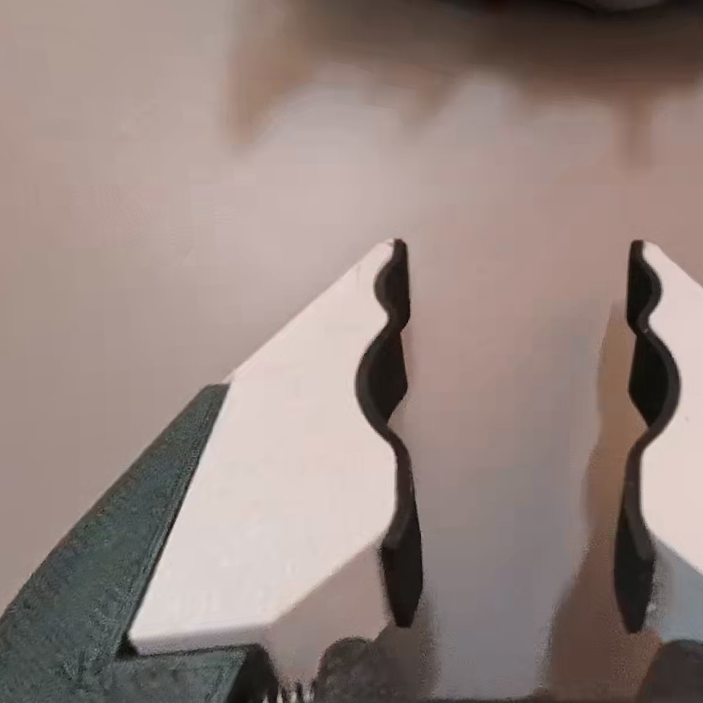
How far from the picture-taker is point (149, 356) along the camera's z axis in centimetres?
16.0

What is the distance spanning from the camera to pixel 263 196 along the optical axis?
0.165m

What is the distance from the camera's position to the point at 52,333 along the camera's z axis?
0.161 meters

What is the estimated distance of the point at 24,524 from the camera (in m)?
0.155

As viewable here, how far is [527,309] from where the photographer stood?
159 mm
